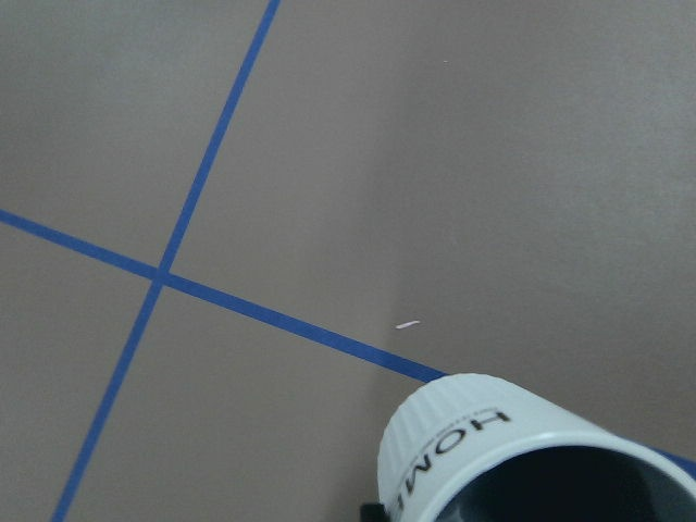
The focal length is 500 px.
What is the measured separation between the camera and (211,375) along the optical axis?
13.85 inches

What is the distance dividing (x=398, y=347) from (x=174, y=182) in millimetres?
219

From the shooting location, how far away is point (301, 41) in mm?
404

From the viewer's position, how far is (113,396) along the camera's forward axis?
36.5 cm

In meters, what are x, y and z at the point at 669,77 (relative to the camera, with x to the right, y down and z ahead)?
(0.212, -0.121, 0.332)

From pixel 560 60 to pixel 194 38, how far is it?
0.969ft

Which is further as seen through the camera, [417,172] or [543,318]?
[417,172]

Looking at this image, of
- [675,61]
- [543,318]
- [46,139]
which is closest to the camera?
[543,318]

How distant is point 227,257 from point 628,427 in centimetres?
28.1

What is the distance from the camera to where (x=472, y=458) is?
13.2 cm

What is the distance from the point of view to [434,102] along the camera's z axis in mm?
365

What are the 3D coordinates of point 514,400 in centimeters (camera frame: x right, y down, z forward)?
(5.6, 4.8, 16.9)

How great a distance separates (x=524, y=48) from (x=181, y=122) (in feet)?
0.89

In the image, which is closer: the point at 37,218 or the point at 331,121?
the point at 331,121

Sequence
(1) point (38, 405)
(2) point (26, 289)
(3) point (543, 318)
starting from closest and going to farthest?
(3) point (543, 318) < (1) point (38, 405) < (2) point (26, 289)

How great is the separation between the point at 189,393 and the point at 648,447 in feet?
0.95

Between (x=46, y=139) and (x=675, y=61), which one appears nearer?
(x=675, y=61)

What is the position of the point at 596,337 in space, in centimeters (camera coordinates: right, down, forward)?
(14.9, 4.7, 30.4)

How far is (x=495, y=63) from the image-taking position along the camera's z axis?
362mm

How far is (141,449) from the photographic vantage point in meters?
0.35

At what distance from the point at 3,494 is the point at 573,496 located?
0.39 metres

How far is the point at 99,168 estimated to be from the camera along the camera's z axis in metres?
0.42

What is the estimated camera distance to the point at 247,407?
1.118 ft
